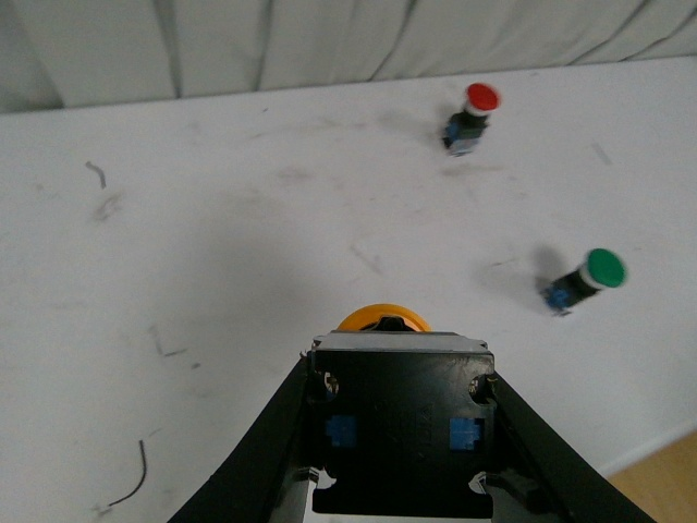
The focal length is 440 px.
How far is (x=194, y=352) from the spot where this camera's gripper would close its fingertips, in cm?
28.0

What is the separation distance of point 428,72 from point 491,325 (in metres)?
0.336

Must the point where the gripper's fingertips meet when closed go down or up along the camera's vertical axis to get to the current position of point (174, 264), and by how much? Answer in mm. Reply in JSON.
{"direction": "up", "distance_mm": 24}

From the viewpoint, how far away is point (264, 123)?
47.3 cm

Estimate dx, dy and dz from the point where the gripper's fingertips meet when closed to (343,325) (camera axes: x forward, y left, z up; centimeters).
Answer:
(1.9, 1.0, 0.5)

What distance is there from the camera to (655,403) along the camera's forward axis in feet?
1.334

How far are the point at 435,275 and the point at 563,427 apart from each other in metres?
0.176

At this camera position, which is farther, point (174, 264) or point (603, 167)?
point (603, 167)

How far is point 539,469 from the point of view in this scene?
0.067 metres

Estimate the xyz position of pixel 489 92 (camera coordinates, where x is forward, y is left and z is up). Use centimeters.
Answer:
(45.5, -14.8, 18.4)

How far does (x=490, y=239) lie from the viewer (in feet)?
1.509

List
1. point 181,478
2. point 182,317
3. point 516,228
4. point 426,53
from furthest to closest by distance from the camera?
point 426,53 > point 516,228 > point 182,317 > point 181,478

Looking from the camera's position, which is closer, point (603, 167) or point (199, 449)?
point (199, 449)

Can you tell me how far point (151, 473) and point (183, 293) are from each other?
13.8 centimetres

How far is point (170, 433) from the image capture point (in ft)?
1.027

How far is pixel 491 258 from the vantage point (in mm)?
448

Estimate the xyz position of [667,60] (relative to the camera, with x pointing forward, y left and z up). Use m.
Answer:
(0.719, -0.531, 0.345)

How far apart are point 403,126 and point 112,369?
392mm

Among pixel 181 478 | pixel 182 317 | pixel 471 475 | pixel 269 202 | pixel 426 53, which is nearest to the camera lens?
pixel 471 475

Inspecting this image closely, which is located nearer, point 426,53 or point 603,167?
point 426,53

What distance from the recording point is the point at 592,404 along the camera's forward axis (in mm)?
393

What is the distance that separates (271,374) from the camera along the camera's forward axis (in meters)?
0.348

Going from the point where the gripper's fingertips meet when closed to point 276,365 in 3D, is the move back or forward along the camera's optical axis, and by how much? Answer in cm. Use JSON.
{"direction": "forward", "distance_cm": 25.1}

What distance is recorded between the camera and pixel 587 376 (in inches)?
15.94

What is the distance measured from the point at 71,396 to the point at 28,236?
0.477 feet

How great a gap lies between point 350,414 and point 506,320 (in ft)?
1.212

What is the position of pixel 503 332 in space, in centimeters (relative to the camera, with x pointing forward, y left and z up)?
(41.0, -14.6, -6.2)
